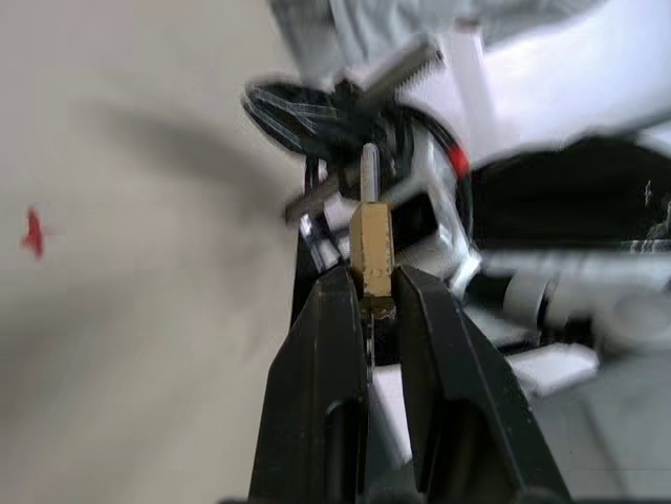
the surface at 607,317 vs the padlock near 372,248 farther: the surface at 607,317
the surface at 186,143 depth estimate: 23 cm
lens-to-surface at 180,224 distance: 20 cm
